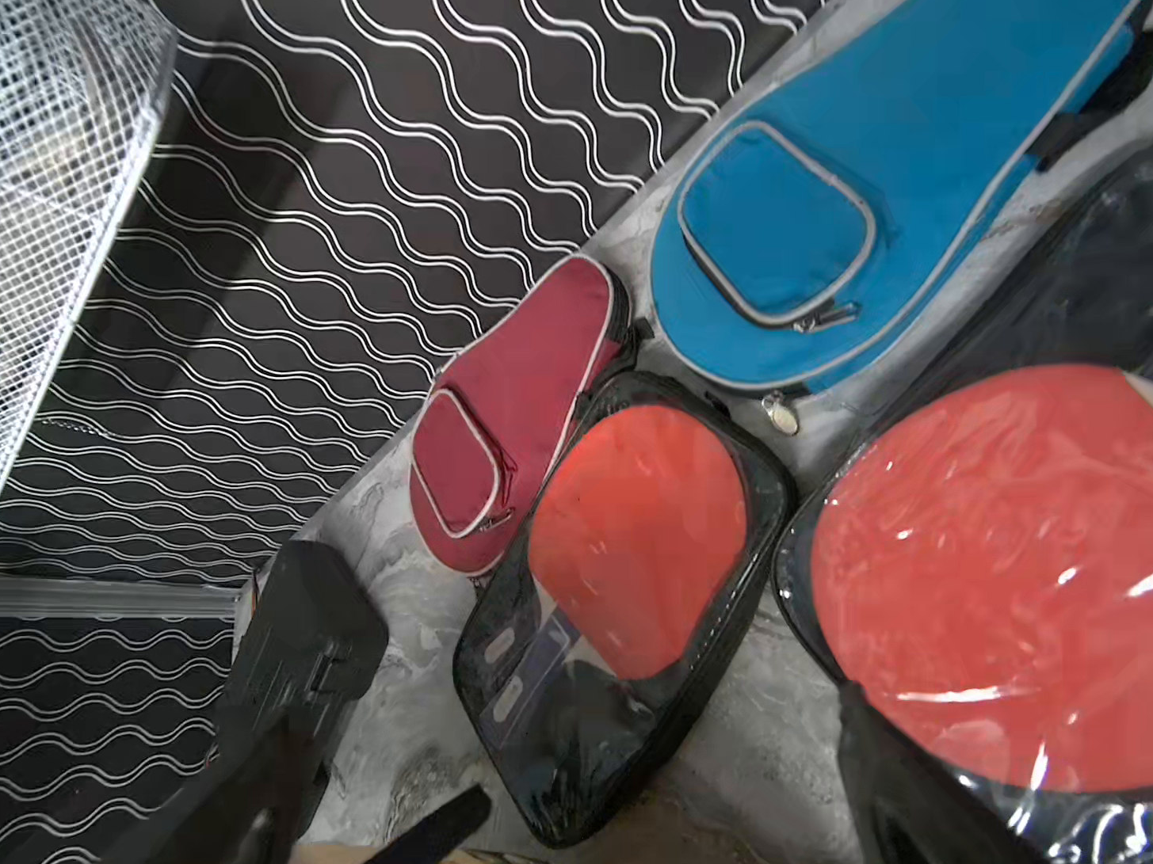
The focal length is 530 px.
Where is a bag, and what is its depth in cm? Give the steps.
Location: (608, 622)
Edges: (511, 793), (726, 418)
Size in pixels = sqrt((726 - 511)^2 + (793 - 418)^2) = 432 px
True size: about 29.3 cm
Distance = focal length * true size / size in pixels = 530 * 29.3 / 432 = 35.9 cm
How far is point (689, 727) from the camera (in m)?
0.324
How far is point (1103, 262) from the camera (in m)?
0.233
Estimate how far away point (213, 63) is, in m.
0.352
